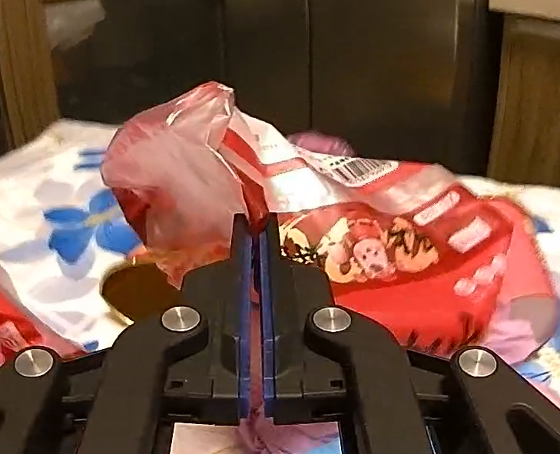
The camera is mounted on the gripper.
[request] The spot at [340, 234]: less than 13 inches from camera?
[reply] Yep.
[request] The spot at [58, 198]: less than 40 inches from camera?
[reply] Yep.
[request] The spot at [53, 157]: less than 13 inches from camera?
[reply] Nope.
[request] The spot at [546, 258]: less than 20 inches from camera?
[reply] Yep.
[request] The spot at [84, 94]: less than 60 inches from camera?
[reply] Yep.
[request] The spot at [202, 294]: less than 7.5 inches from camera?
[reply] Yep.
